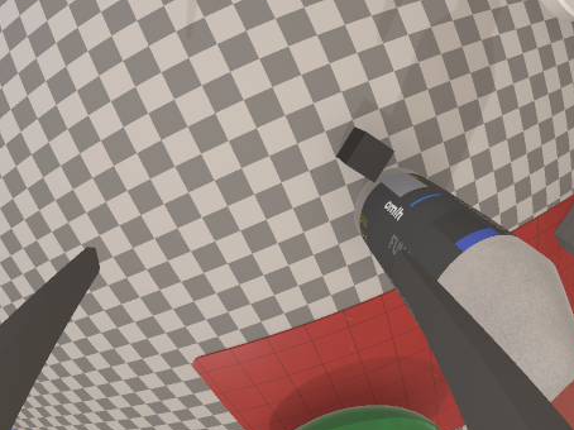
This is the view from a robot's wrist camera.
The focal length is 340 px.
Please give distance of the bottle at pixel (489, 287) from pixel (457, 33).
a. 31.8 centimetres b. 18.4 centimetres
b
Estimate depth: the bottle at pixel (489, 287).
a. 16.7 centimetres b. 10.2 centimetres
b
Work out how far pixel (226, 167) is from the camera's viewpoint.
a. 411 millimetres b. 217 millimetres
b
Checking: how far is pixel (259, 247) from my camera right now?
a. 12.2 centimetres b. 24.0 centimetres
b
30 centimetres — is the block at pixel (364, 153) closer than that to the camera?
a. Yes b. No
a
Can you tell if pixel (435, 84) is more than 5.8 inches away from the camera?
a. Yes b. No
a
